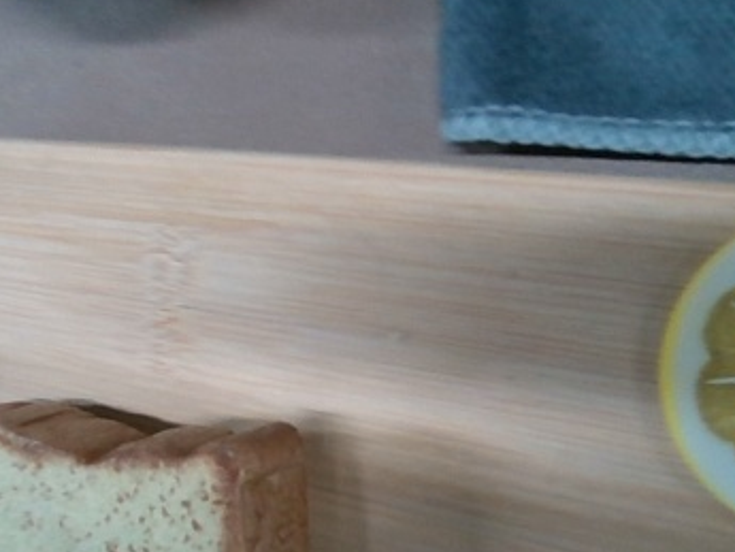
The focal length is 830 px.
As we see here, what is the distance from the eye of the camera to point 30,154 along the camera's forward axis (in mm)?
201

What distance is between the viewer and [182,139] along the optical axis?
0.652 feet

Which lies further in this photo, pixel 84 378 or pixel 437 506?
pixel 84 378

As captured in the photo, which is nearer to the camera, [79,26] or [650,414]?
[650,414]

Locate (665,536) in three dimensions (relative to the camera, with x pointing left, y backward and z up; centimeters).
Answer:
(-5.5, -15.4, -4.8)

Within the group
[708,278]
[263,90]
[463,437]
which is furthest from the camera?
[263,90]

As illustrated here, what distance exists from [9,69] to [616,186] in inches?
6.24

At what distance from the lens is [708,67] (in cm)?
15.2

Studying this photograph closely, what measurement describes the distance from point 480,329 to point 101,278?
0.094 meters

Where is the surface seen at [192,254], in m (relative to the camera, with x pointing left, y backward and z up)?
(0.040, -0.187, 0.005)

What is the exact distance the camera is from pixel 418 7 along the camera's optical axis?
174mm

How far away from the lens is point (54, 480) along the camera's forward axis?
0.152 m

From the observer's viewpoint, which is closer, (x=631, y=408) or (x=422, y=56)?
(x=631, y=408)

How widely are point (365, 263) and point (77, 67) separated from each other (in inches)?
3.79

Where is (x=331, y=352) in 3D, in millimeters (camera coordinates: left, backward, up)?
(8, -176, -17)

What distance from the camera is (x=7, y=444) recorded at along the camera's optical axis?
0.156 m

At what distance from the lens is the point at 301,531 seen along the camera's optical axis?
159 millimetres

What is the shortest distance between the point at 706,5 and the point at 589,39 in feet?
0.064

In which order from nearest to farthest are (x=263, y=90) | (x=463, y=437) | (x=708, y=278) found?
(x=708, y=278) → (x=463, y=437) → (x=263, y=90)

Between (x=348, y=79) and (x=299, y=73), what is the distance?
0.012 m

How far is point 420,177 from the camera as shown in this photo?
0.542 feet

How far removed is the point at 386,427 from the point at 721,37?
0.310ft

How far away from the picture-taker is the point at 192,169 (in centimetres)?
18.4
